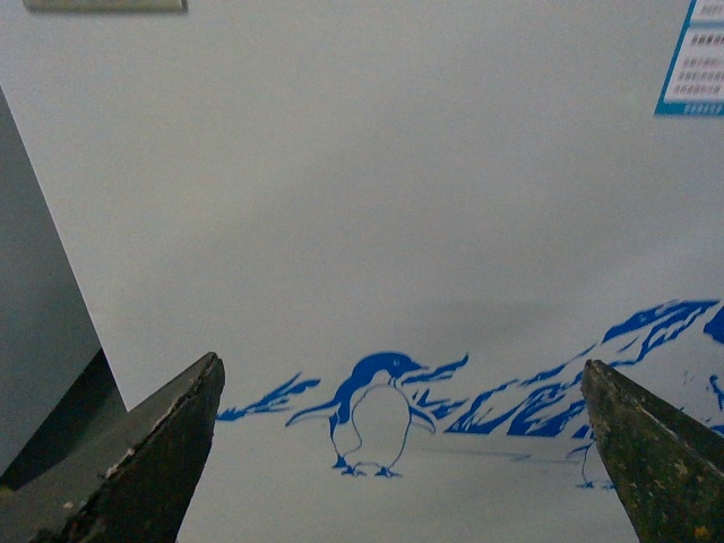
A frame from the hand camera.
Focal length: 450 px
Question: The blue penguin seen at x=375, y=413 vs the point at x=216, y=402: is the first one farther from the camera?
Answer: yes

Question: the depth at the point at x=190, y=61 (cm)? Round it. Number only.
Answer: 20

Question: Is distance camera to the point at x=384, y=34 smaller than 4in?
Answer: no

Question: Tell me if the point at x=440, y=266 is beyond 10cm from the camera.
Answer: yes

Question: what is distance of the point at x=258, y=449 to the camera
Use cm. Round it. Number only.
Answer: 33

